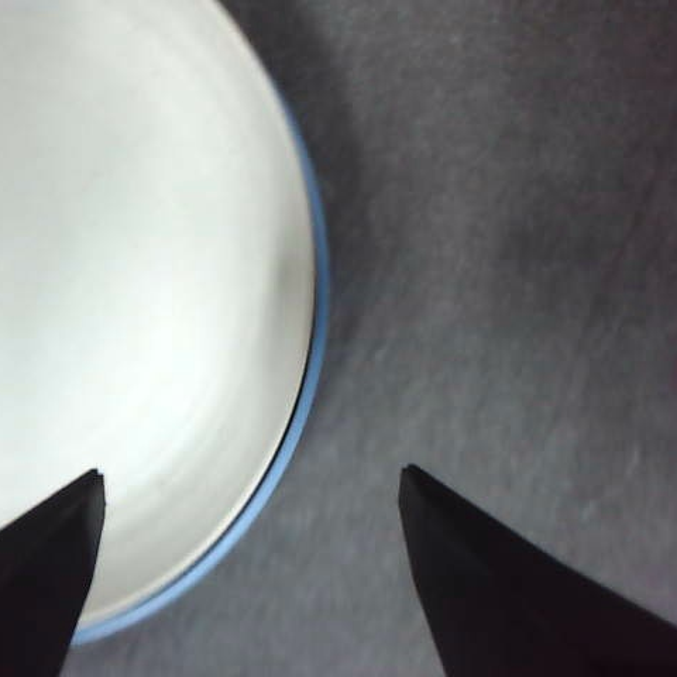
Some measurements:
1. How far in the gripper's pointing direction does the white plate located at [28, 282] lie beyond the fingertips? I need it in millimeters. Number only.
90
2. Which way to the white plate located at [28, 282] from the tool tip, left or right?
left
